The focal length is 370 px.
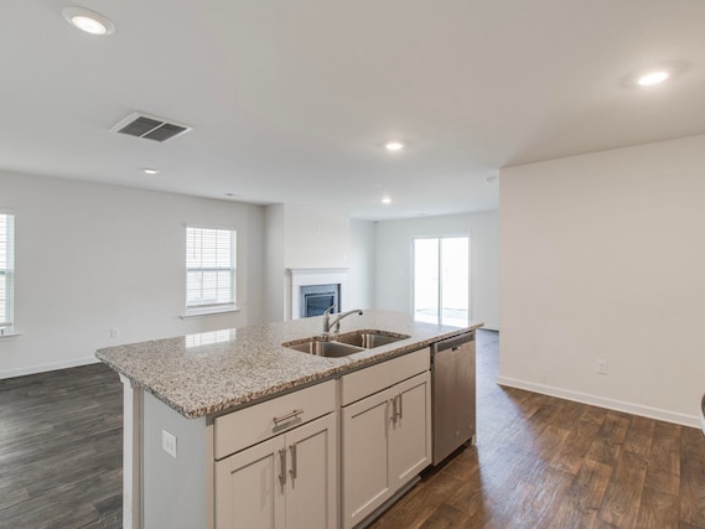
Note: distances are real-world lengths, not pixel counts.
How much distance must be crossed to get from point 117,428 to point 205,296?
10.7 ft

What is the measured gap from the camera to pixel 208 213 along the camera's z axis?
6.18 m

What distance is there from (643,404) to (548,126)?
2615 mm

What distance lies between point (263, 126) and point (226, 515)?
2.49m

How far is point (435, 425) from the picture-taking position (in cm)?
242

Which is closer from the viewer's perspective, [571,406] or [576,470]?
[576,470]

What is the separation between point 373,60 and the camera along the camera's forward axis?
1.90m

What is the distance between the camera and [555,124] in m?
2.79

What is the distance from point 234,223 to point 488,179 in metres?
4.26

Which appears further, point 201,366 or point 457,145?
point 457,145

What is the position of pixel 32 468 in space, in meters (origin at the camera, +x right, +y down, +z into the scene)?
(-2.15, 1.38, 2.48)

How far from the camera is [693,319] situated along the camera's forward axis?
3.10m

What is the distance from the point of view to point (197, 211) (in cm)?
602

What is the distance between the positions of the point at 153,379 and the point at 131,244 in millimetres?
4530

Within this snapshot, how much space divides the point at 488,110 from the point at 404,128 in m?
0.62

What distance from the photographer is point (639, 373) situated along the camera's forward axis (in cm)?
335

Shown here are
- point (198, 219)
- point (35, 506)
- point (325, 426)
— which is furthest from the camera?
point (198, 219)

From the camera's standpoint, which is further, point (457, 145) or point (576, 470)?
point (457, 145)

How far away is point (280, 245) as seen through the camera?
6556 millimetres

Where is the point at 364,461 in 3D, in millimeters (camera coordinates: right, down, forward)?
(63, 1023, 1918)

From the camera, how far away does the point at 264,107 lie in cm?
248

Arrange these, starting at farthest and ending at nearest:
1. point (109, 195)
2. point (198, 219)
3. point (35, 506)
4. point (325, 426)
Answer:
1. point (198, 219)
2. point (109, 195)
3. point (35, 506)
4. point (325, 426)

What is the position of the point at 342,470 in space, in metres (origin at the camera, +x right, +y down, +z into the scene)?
(-0.05, 1.00, 1.80)
